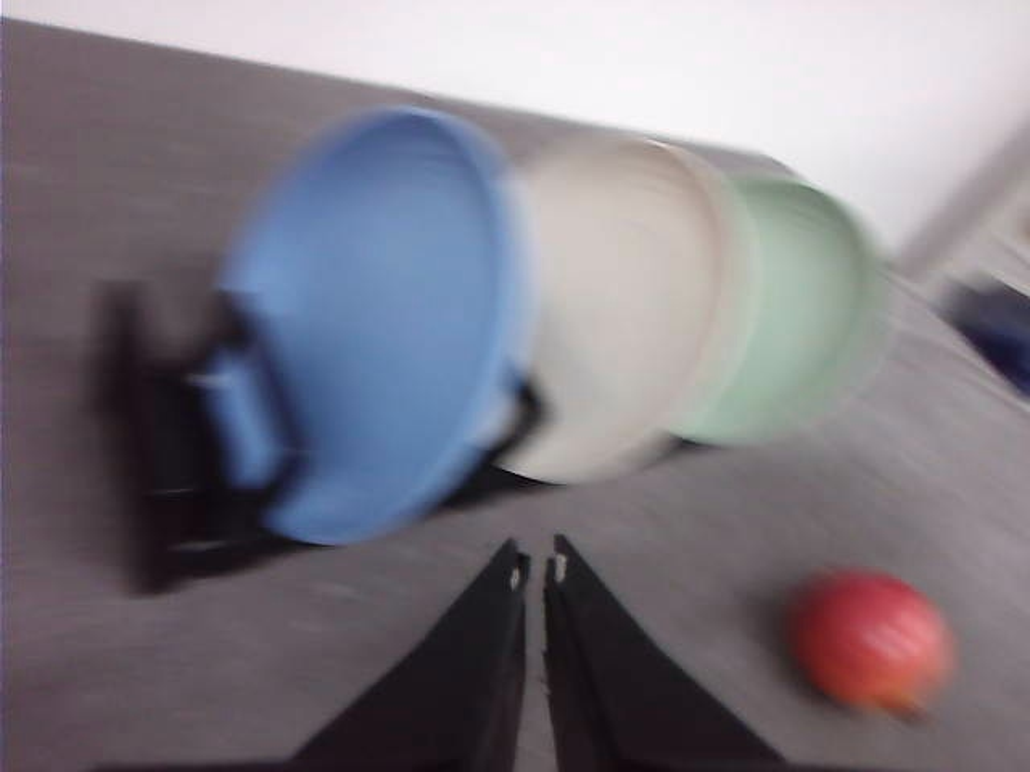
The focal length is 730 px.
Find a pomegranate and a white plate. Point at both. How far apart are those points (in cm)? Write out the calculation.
Pomegranate: pixel (869, 639), depth ≈ 40.5 cm
White plate: pixel (620, 307), depth ≈ 43.5 cm
Difference across the image ≈ 22.9 cm
Depth difference = 43.5 - 40.5 = 3.0 cm
Straight-line distance = √(difference across the image² + depth difference²) = √(22.9² + 3.0²) = 23.1 cm
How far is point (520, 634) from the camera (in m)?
0.090
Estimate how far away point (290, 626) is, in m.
0.334
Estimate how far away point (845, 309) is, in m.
0.498
